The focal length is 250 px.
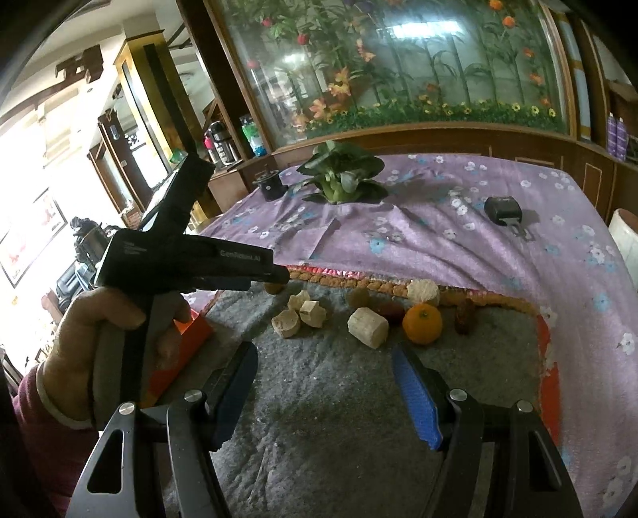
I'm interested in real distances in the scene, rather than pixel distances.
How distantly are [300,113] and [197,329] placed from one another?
1.418 meters

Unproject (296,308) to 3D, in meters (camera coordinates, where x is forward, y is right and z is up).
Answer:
(0.249, -0.026, -0.026)

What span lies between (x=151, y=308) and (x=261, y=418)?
125 mm

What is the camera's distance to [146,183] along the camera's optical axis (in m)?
2.810

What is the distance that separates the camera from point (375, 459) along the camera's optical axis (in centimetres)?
13.5

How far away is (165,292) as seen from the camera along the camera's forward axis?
130mm

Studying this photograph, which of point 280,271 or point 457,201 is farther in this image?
point 457,201

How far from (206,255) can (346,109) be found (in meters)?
1.341

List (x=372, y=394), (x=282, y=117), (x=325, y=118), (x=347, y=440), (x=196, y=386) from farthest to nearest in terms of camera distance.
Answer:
(x=282, y=117) > (x=325, y=118) > (x=196, y=386) > (x=372, y=394) > (x=347, y=440)

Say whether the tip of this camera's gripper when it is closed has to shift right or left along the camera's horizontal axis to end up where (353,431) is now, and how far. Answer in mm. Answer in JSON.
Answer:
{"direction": "right", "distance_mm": 22}

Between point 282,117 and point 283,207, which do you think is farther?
point 282,117

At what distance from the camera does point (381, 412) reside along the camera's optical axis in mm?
160

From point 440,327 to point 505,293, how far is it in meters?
0.089

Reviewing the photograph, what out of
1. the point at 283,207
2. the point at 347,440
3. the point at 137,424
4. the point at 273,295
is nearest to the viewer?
the point at 137,424

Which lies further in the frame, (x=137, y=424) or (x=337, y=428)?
(x=337, y=428)

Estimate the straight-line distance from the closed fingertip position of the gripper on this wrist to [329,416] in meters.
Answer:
0.077

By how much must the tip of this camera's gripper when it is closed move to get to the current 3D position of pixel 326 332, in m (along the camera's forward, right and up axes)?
(0.102, 0.004, -0.010)

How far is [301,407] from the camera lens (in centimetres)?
18.2

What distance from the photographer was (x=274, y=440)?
164 millimetres

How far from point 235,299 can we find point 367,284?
0.172 m

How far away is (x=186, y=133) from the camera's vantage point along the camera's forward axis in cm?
169.7

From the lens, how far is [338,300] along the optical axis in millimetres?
254

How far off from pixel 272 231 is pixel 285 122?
124.9cm

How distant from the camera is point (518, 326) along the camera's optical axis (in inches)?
6.06

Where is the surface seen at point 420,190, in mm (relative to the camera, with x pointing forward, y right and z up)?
(392, 175, 166)

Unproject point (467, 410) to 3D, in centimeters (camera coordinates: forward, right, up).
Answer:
(6.3, 4.8, -4.2)

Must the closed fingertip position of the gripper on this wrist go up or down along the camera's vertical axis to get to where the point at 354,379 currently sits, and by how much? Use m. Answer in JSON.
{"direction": "down", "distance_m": 0.042}
